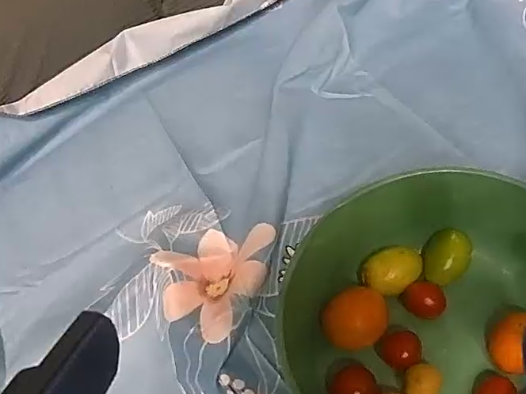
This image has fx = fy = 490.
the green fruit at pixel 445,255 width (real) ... 3.7 cm
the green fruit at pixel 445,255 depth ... 34.0 cm
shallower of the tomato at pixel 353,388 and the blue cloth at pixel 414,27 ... The tomato
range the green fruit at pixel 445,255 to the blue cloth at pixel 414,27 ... 32.4 cm
